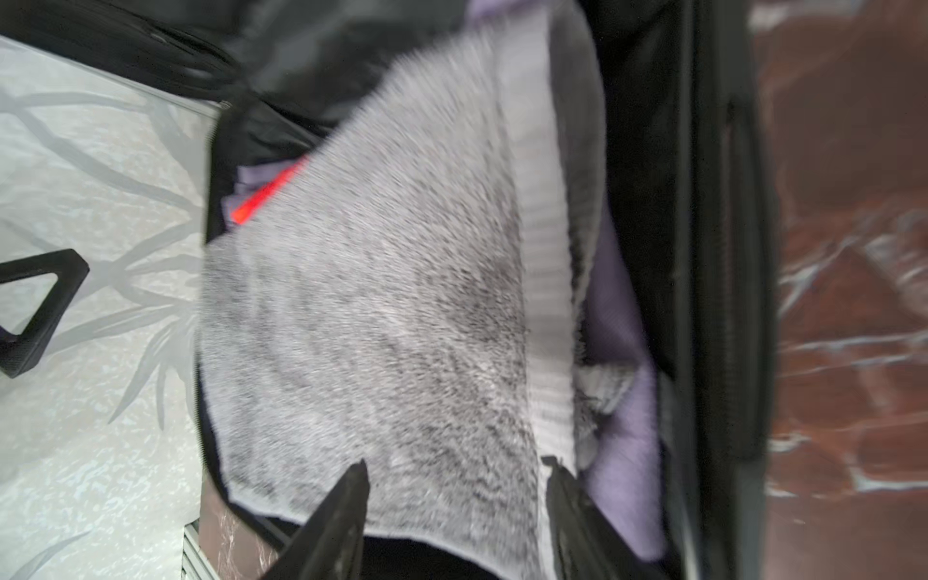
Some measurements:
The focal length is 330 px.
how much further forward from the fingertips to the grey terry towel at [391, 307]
8 cm
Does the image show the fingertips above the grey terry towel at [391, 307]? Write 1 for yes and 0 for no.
0
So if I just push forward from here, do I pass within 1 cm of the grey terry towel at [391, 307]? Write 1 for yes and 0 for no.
0
